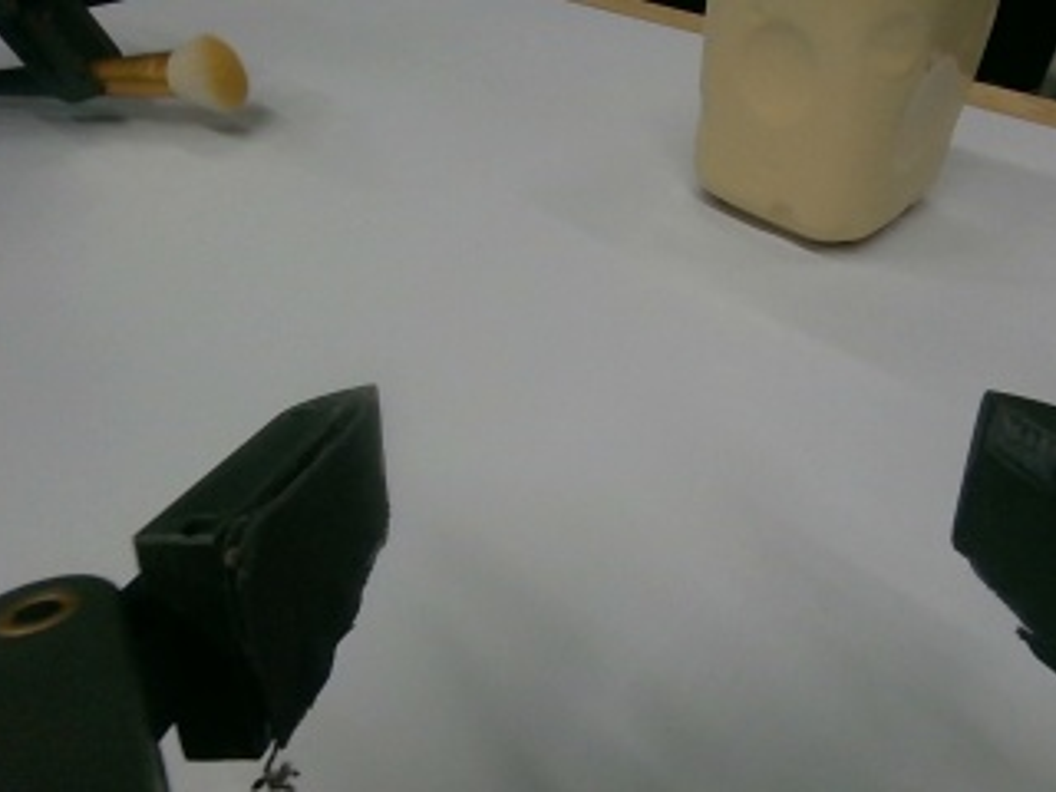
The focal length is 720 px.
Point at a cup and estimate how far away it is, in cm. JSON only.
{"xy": [836, 100], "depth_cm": 23.4}
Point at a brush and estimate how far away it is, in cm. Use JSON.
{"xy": [183, 70], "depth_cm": 32.5}
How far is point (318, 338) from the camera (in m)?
0.240
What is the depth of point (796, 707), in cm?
15.0
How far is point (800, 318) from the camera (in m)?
0.247
